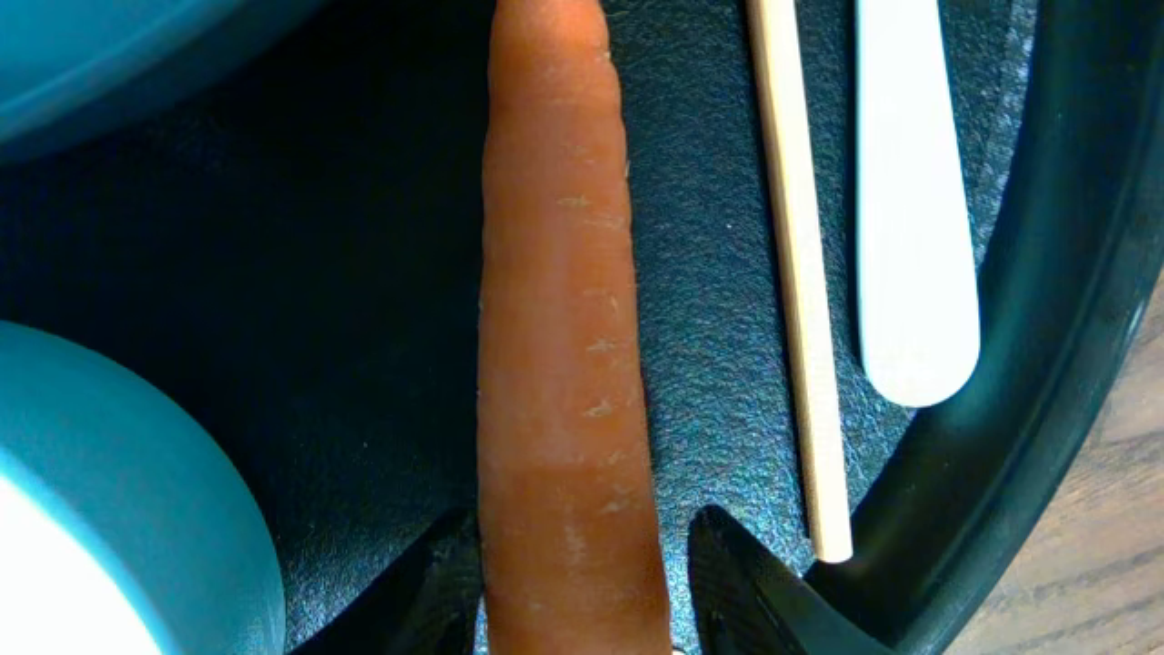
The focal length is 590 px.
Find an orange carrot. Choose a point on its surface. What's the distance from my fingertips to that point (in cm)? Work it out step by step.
Where the fingertips would meet: at (580, 536), depth ≈ 9.5 cm
Orange carrot: at (555, 328), depth ≈ 7.7 cm
Ahead = object depth − fingertip depth = 7.7 − 9.5 = -1.8 cm
Right of the fingertips ≈ -0.3 cm
Down from the fingertips ≈ -3.4 cm
Straight-line distance = √(ahead² + right² + down²) = √((-1.8)² + (-0.3)² + (-3.4)²) = 3.9 cm
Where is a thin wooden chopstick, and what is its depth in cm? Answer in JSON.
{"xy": [801, 273], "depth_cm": 10.3}
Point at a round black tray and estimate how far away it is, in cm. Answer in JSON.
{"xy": [1019, 457], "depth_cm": 10.5}
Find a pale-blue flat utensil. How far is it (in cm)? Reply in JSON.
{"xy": [913, 219], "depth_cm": 10.3}
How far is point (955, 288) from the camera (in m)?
0.105
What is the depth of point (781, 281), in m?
0.107
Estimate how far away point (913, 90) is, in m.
0.100
